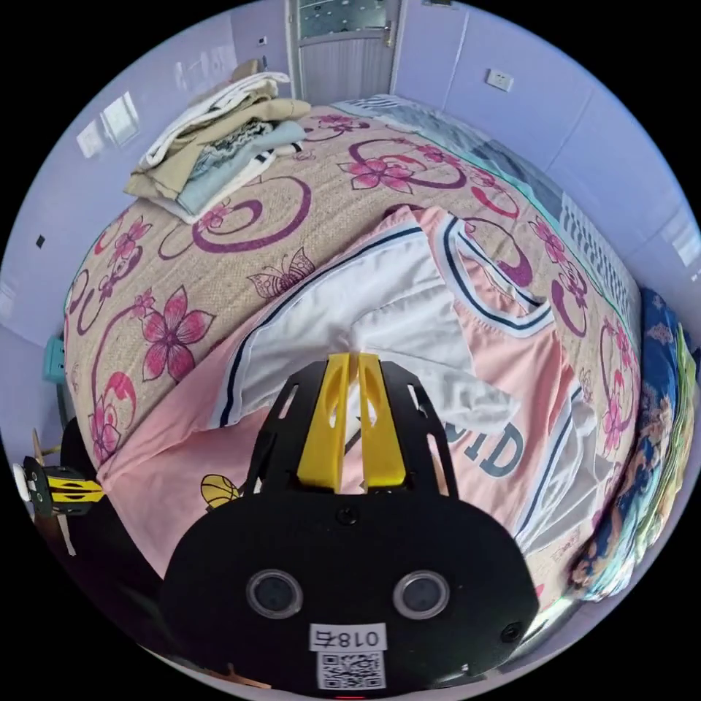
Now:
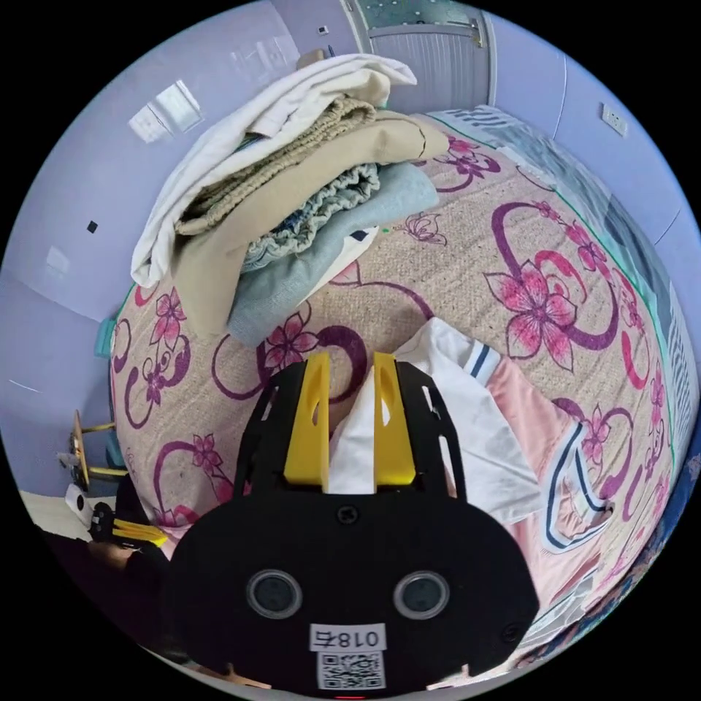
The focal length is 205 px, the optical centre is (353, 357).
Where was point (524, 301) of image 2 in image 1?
[365, 170]
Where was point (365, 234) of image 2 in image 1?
[264, 158]
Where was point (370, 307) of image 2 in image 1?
[265, 188]
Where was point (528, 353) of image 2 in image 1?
[369, 186]
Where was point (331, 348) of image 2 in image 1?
[240, 209]
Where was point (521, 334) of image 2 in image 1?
[362, 181]
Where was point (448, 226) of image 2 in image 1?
[318, 152]
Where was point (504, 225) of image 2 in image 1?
[359, 147]
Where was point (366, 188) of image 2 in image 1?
[263, 132]
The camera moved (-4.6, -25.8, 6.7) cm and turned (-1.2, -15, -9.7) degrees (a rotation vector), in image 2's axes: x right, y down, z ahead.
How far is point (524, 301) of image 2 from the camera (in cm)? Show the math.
In image 1: (365, 170)
Lens distortion: too large to triangulate
Estimated depth ≈ 17.7 cm
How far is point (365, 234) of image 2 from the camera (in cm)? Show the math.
In image 1: (264, 158)
Lens distortion: too large to triangulate
Estimated depth ≈ 20.2 cm
